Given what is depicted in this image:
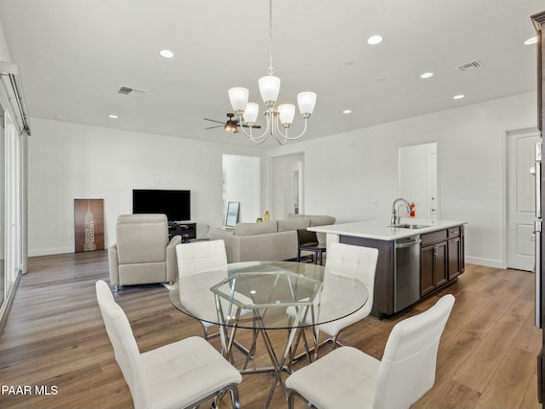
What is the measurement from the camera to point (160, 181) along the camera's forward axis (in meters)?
7.43

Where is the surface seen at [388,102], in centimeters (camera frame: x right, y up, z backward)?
(195, 173, -491)

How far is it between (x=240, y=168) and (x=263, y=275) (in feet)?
25.4

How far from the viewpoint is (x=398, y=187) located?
611 cm

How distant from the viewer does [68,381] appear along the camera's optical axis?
194cm

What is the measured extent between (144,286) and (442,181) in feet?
18.0

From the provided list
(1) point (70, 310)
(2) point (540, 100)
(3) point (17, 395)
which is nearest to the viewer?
(2) point (540, 100)

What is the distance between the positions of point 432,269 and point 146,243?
3.68m

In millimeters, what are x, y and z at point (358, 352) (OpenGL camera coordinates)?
(441, -755, -1488)

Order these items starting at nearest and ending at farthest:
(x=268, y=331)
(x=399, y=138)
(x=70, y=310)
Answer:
(x=268, y=331) → (x=70, y=310) → (x=399, y=138)

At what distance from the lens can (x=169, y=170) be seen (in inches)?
298

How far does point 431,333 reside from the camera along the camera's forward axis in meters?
1.03

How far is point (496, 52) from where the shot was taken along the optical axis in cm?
328

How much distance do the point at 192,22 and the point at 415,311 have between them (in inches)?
144

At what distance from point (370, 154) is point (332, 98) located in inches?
93.9

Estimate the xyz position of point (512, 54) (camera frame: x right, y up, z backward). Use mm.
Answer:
(2732, 1710, -3326)

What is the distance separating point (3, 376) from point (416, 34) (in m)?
4.45

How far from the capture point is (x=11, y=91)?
2.99 metres

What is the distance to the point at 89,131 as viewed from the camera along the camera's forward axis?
6.45 meters

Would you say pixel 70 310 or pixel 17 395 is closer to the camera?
pixel 17 395

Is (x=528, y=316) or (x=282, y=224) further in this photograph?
(x=282, y=224)

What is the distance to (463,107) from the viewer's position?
5.20 metres
